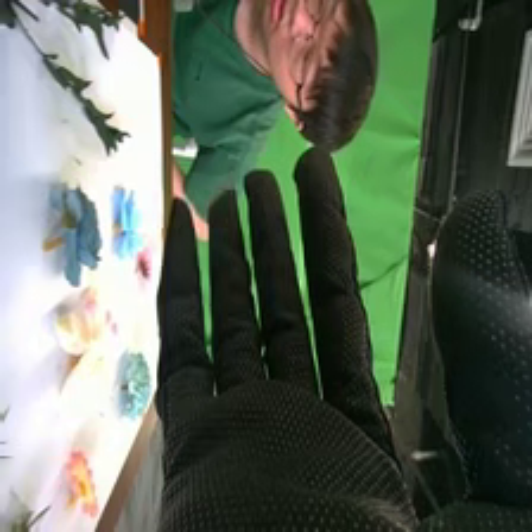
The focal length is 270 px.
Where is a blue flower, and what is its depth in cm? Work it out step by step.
Location: (79, 233)
Endpoints: (63, 238), (98, 231)
Size in pixels = √((98 - 63)² + (238 - 231)²) = 36 px
Physical size ≈ 2.9 cm
Distance = focal length × physical size / size in pixels = 270 × 2.9 / 36 = 21.8 cm
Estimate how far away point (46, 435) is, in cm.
20.7
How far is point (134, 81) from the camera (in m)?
0.333
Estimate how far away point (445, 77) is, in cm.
264.1
